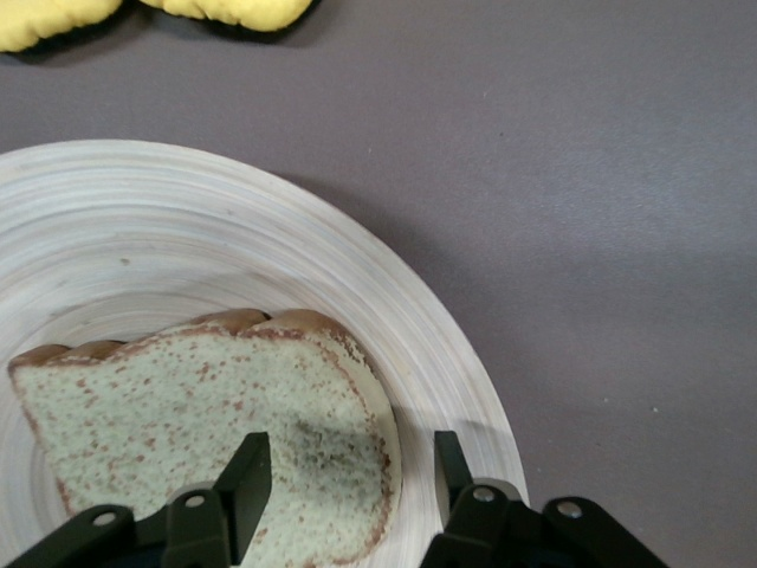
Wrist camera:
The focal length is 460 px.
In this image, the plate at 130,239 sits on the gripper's left.
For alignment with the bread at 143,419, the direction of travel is left.
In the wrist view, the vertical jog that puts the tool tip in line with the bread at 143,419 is 7 mm up.
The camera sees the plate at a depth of 173 mm.
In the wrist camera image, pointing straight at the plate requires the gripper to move up.
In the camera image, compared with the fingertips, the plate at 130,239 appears higher.
